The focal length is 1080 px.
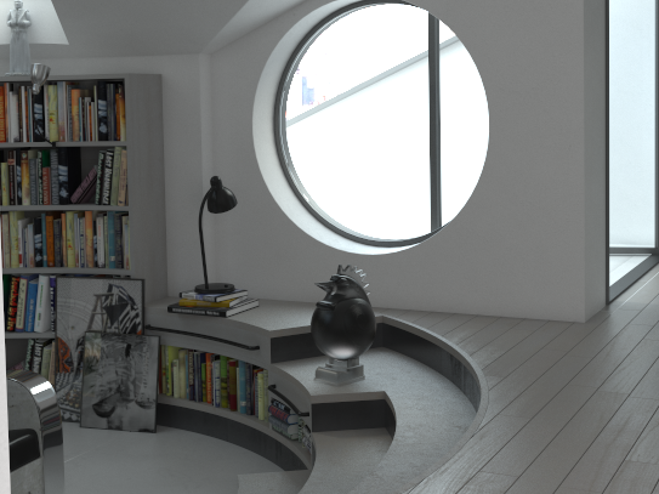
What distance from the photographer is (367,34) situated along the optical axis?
37366 mm

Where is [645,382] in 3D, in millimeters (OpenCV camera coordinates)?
(1288, 552, 4453)

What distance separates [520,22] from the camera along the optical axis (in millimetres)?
5591

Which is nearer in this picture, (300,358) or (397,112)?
(300,358)

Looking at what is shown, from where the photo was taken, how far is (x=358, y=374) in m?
5.23

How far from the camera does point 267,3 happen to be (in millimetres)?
5876

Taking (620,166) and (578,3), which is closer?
(578,3)

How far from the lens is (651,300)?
6.23 meters

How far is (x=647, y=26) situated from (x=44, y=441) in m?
26.8

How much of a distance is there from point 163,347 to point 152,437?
525 mm

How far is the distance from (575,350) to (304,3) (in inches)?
99.4

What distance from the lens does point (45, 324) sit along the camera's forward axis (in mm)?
6562

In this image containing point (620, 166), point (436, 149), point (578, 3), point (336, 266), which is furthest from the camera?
point (620, 166)

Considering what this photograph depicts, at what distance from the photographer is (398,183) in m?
26.4

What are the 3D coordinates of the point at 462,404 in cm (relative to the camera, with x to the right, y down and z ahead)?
(59, 69, 481)

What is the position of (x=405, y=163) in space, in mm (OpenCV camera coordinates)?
(1872, -2056, 26291)

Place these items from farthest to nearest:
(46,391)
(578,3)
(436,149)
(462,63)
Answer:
1. (462,63)
2. (436,149)
3. (578,3)
4. (46,391)

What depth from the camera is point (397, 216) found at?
26.4 metres

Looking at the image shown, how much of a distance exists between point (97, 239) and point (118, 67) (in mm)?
1074

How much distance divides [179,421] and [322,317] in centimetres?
157

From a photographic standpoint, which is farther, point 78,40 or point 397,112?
point 397,112

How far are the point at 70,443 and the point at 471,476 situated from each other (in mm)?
3271

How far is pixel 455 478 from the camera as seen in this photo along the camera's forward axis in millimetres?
3379
